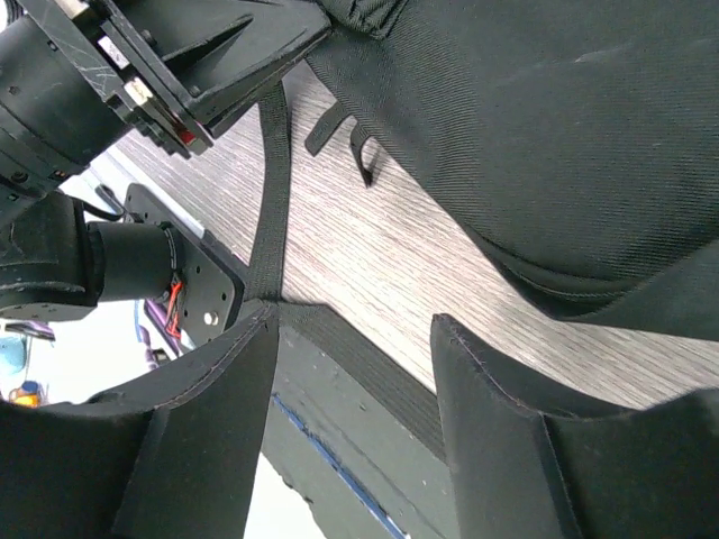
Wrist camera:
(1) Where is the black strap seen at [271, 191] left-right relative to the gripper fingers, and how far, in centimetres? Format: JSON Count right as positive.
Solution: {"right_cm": -5.8}
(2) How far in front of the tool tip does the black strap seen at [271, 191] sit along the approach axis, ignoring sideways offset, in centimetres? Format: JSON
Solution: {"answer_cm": 14.6}
